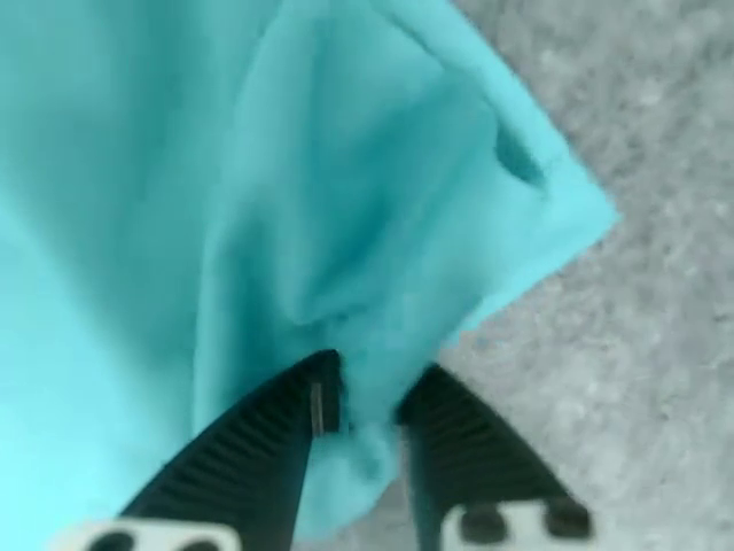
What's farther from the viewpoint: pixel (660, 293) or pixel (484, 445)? pixel (660, 293)
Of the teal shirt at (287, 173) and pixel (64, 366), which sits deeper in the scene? pixel (64, 366)
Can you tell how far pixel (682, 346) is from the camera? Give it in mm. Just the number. 121
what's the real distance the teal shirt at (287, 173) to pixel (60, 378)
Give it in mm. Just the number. 77
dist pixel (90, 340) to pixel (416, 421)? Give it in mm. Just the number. 78
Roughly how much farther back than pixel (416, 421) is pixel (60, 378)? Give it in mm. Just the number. 20
